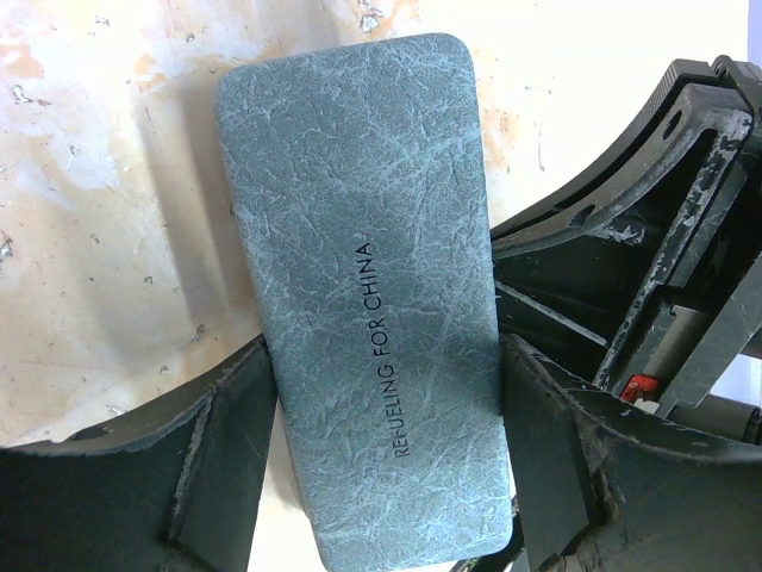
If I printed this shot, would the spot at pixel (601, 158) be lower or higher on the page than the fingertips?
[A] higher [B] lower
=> [A] higher
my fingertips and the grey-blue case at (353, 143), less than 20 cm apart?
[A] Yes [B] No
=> [A] Yes
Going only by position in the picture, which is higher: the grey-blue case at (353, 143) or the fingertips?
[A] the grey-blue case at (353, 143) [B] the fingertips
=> [A] the grey-blue case at (353, 143)
